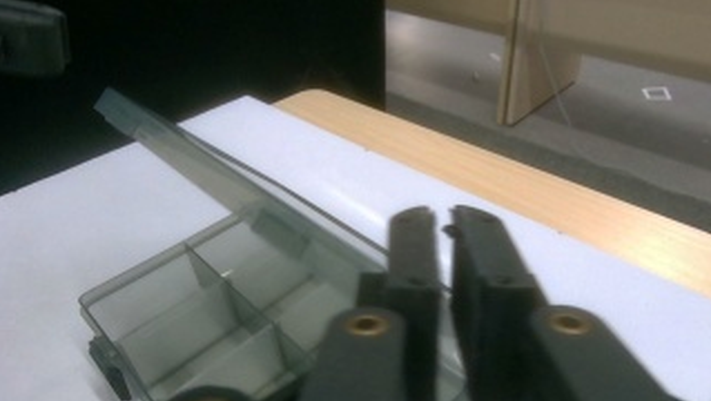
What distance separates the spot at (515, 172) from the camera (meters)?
~0.451 m
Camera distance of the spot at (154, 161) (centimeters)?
~47.0 cm
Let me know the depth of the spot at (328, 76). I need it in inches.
~53.3 in
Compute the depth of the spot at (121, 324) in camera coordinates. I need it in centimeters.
~29.2 cm
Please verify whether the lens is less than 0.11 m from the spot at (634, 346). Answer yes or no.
no
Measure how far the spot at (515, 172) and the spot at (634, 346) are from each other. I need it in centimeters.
~21.8 cm
